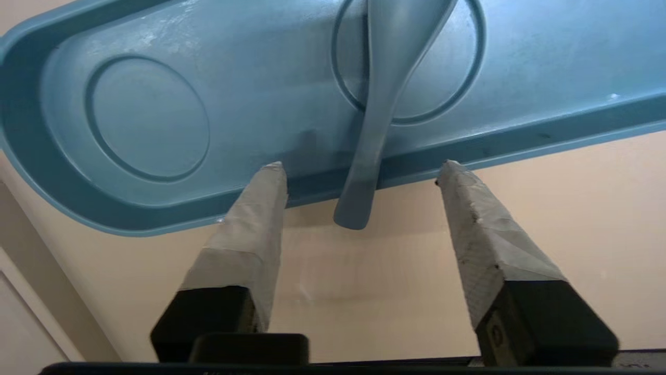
<question>Say the depth of pixel (246, 53). A rough figure will do.</question>
<answer>165mm.</answer>
<question>distance camera pixel (293, 50)
A rough figure will do.</question>
<answer>163mm.</answer>
<question>How far from pixel (256, 60) is pixel (293, 50)? A rough figure will do.</question>
<answer>19mm.</answer>
<question>Pixel (33, 46) is how far from the camera? A rough figure will do.</question>
<answer>155mm.</answer>
<question>Need depth of pixel (153, 227) from the camera. A rough figure will do.</question>
<answer>192mm.</answer>
<question>Tell me how far into the scene pixel (77, 269) sits, measured from the camera. A rough figure will do.</question>
<answer>279mm.</answer>
<question>Of pixel (256, 60) and pixel (528, 223), which has the smaller depth?</question>
<answer>Pixel (256, 60).</answer>
<question>Checking: how far is pixel (33, 46) from pixel (77, 269)? A rough figure will do.</question>
<answer>196mm.</answer>
